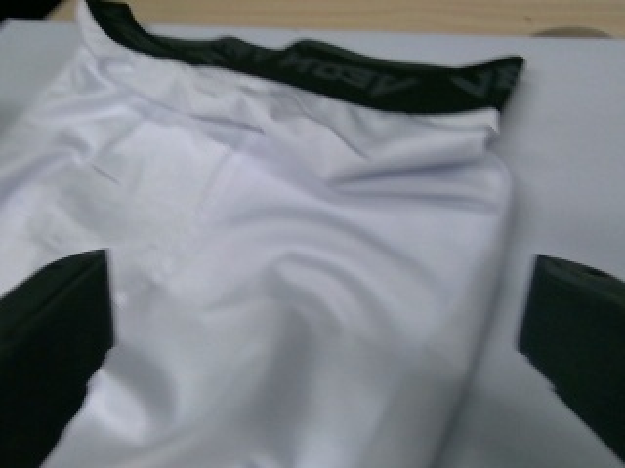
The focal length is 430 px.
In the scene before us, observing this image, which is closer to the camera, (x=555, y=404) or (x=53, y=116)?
(x=555, y=404)

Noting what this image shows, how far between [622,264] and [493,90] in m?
0.085

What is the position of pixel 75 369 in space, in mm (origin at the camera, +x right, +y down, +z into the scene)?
(-40, 23, 69)

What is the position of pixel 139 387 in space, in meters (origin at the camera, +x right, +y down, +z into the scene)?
(-0.071, 0.063, 0.168)

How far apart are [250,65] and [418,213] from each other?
0.431 feet

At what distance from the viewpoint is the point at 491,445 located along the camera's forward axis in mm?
129

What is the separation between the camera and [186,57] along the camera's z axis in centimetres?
28.0

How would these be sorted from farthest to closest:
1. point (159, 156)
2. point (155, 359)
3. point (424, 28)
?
1. point (424, 28)
2. point (159, 156)
3. point (155, 359)

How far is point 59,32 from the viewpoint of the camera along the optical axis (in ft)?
1.305

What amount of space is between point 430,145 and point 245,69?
11.4 cm

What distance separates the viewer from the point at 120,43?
0.950ft

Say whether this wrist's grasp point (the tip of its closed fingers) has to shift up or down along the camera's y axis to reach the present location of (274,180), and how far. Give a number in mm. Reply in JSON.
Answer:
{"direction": "up", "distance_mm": 33}

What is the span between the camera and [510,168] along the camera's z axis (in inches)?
6.98

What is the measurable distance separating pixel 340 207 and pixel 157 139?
5.30 inches

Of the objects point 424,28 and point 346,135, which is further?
point 424,28

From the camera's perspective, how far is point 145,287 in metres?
0.194

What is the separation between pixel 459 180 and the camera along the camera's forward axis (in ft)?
0.590

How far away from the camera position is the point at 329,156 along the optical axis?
7.70 inches

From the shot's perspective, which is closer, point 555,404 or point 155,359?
point 555,404

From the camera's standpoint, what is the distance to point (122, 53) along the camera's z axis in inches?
11.20

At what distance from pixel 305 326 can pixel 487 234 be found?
0.249 ft

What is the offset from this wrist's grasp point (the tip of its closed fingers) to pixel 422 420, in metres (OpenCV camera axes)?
(0.036, 0.052, 0.024)

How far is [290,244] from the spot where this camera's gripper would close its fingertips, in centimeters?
7.3

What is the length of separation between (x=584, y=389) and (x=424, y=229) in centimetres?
10.1

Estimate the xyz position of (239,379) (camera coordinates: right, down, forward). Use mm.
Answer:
(-28, 55, 159)

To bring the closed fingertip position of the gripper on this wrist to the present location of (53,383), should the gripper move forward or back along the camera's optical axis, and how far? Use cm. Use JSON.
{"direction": "back", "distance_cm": 5.0}

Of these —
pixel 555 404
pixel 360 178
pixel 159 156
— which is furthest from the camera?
pixel 159 156
